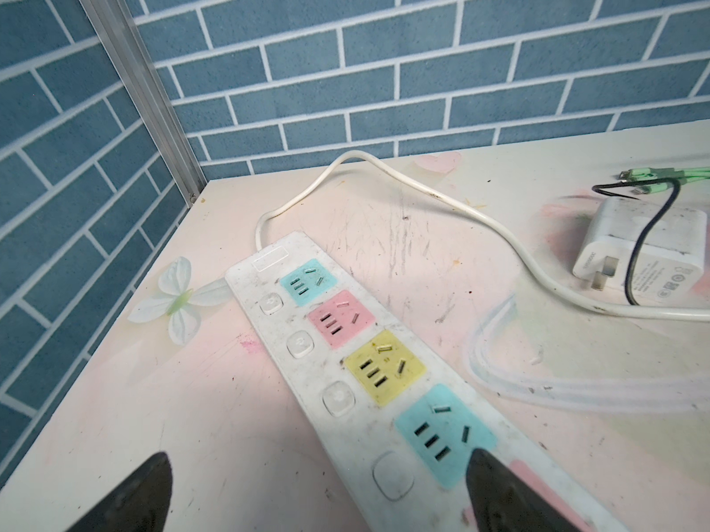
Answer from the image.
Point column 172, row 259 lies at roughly 31.1 centimeters from the camera.
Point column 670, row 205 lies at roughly 21.2 centimeters from the camera.
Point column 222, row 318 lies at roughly 24.8 centimeters from the camera.
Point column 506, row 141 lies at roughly 43.3 centimeters from the camera.
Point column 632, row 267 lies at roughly 20.4 centimeters from the camera.
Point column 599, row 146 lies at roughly 36.7 centimeters from the camera.
